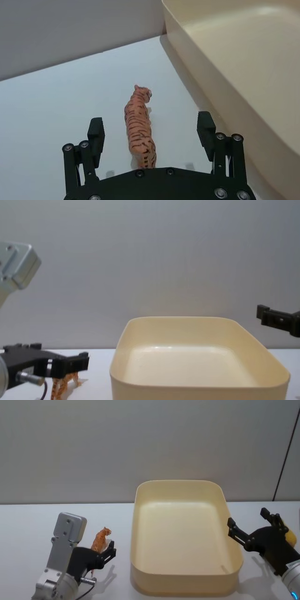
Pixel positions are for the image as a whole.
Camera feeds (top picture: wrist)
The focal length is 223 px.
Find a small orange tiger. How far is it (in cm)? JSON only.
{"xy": [140, 130], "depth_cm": 21.1}
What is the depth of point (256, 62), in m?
0.314
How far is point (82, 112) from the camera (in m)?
0.298
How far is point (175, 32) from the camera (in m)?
0.315
